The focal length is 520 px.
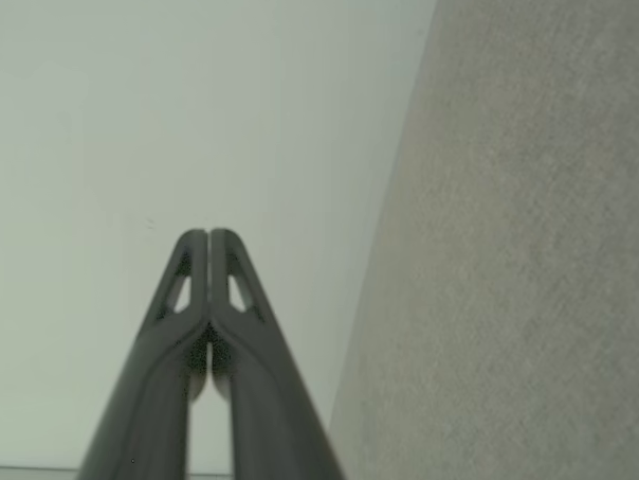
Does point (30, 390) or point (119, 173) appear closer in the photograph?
point (119, 173)

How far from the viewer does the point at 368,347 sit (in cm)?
47.6

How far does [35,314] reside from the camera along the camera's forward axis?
0.732 metres

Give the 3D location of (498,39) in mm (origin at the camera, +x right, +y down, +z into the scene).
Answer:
(84, -96, 263)

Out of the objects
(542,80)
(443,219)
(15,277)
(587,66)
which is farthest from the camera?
(15,277)

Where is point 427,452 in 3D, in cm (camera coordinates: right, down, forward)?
(6.5, 13.1, 34.4)

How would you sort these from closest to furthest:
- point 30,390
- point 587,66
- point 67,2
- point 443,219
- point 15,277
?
point 587,66, point 443,219, point 67,2, point 15,277, point 30,390

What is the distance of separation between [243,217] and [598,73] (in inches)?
20.42

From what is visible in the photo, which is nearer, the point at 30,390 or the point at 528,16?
the point at 528,16

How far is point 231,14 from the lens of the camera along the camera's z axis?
52.1 centimetres

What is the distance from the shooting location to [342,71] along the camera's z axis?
57.8 cm

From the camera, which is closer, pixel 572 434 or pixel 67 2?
pixel 572 434

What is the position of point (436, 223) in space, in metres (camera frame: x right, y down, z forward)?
(0.069, -0.011, 0.334)

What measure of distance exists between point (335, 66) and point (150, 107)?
21.3 cm

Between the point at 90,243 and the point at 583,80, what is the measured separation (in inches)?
24.45

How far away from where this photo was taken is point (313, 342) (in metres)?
0.852

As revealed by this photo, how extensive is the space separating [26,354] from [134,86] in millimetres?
511

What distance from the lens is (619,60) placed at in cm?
19.3

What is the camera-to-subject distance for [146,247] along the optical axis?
69.0 cm

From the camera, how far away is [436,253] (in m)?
0.334

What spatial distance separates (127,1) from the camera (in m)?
0.494

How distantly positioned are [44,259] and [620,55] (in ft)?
2.269

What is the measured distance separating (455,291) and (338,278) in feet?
1.530
